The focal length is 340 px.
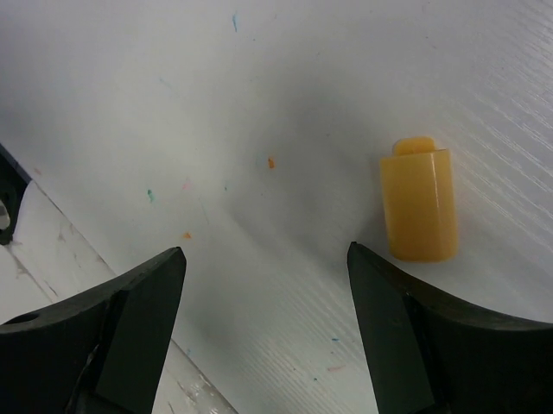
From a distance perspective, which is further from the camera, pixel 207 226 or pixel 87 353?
pixel 207 226

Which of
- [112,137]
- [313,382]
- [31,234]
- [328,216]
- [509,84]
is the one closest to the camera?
[509,84]

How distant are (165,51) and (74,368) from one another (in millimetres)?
153

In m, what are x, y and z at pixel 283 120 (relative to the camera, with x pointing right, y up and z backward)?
(0.002, 0.039, -0.151)

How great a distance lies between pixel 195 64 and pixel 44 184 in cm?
16.8

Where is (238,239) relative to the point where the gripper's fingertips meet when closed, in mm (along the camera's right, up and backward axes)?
(-16, 4, -30)

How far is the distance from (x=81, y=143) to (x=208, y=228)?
0.11 meters

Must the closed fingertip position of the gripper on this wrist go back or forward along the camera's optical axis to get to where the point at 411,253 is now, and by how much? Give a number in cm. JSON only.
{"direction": "back", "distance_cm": 2.4}

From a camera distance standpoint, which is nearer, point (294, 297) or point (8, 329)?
point (8, 329)

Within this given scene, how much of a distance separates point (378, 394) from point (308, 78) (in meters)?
0.12

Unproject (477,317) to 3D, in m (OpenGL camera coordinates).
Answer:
(0.042, -0.023, -0.071)

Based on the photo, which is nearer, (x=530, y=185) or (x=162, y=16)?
(x=530, y=185)

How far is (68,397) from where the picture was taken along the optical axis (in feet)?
0.23

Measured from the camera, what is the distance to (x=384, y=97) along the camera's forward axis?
130 millimetres

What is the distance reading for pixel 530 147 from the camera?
11.2 cm

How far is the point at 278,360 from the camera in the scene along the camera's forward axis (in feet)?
0.61

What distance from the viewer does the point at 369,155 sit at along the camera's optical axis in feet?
0.45

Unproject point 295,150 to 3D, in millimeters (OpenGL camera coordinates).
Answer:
(7, 26, -152)

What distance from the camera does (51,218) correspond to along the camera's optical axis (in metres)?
0.26

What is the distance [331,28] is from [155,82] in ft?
0.32

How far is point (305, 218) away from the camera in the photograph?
15.8 cm

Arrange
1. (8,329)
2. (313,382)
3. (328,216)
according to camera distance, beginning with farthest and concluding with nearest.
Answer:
(313,382), (328,216), (8,329)

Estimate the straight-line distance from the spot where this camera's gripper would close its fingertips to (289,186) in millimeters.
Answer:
33

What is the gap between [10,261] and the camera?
30.6cm

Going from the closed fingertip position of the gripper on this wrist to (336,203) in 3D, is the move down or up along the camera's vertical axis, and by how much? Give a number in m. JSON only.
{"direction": "up", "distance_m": 0.022}

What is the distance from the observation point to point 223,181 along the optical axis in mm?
174
